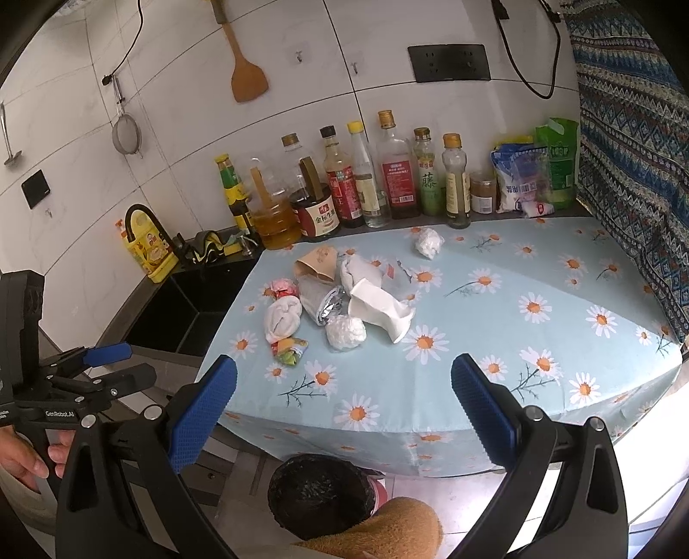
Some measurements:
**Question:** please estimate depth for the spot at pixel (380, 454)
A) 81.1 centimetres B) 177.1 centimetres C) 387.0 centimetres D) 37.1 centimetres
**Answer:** D

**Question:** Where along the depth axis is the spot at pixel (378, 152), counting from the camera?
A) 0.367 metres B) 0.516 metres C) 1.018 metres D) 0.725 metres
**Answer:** B

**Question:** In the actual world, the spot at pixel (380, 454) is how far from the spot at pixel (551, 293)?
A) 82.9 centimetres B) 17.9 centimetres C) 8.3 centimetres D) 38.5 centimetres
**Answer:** D

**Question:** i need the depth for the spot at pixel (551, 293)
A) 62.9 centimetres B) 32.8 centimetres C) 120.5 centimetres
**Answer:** B

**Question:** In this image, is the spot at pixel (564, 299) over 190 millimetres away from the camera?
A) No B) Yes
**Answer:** B

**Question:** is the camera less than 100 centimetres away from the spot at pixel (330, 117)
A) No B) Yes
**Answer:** B

